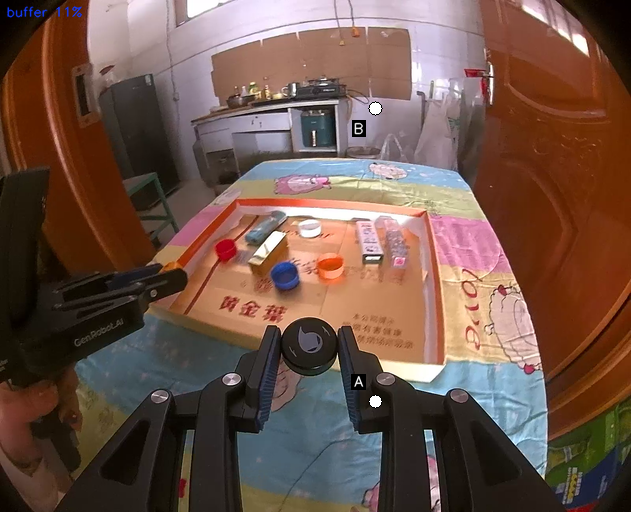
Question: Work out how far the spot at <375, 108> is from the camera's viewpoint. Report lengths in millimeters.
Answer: 1588

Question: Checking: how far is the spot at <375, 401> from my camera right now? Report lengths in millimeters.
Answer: 72

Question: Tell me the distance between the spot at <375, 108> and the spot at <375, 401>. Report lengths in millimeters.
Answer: 2078

